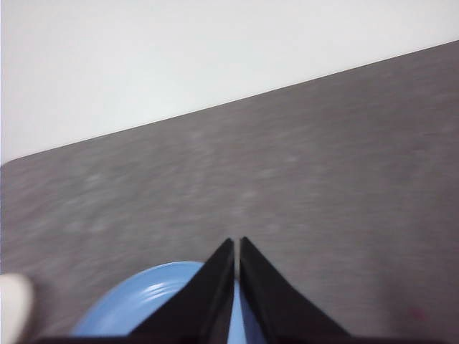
Q1. Lining up with the white plate near (15, 304) — what's the left/right and up/down move for the gripper? (in inches)
A1. 10.9 left, 9.2 down

Q2. What's the camera depth reading for the white plate near (15, 304)? (in inches)
A2. 16.0

Q3. Would lining up on the blue plate near (154, 297) mean heading right? Return a boolean.
A3. False

Q4. Determine the axial distance between the fingertips and the blue plate near (154, 297). (in inches)
A4. 7.1

